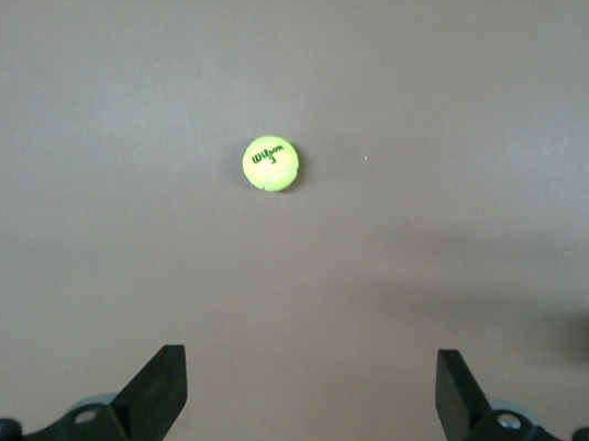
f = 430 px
the ball distance to camera: 511 mm
the ball breadth: 67 mm
